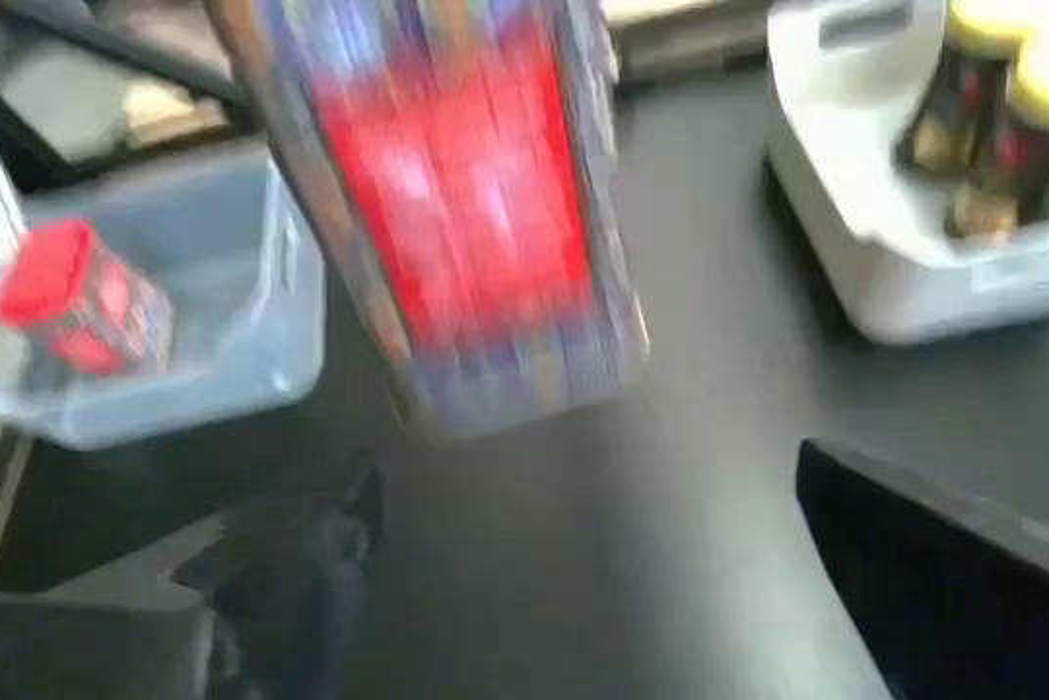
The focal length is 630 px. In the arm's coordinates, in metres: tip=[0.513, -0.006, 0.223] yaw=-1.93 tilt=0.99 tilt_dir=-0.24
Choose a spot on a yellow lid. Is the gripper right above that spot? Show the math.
Yellow lid: pixel (1003, 35)
Going straight down, the gripper lands at: (651, 672)
Error right in the image ≈ 0.198 m
Error up in the image ≈ 0.250 m
Image right, in the arm's axes = (cos(yaw), sin(yaw)) = (cos(-1.93), sin(-1.93)) = (-0.352, -0.936)
Image up, in the arm's axes = (-sin(yaw), cos(yaw)) = (0.936, -0.352)
Move = error right × image right + error up × image up = 0.198 × (-0.352, -0.936) + 0.250 × (0.936, -0.352) = (0.164, -0.273) m
Goal = tip + move = (0.513, -0.006) + (0.164, -0.273) = (0.677, -0.279) m
Length of the move = √(0.164² + (-0.273)²) = 0.318 m
Lined up (within 0.02 m)? 0.318 ≥ 0.02, so no
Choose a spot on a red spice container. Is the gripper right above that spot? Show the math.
Red spice container: pixel (74, 298)
Going straight down, the gripper lands at: (651, 672)
Error right in the image ≈ -0.305 m
Error up in the image ≈ 0.186 m
Image right, in the arm's axes = (cos(yaw), sin(yaw)) = (cos(-1.93), sin(-1.93)) = (-0.352, -0.936)
Image up, in the arm's axes = (-sin(yaw), cos(yaw)) = (0.936, -0.352)
Move = error right × image right + error up × image up = -0.305 × (-0.352, -0.936) + 0.186 × (0.936, -0.352) = (0.281, 0.220) m
Goal = tip + move = (0.513, -0.006) + (0.281, 0.220) = (0.794, 0.214) m
Length of the move = √(0.281² + 0.220²) = 0.357 m
Lined up (within 0.02 m)? 0.357 ≥ 0.02, so no
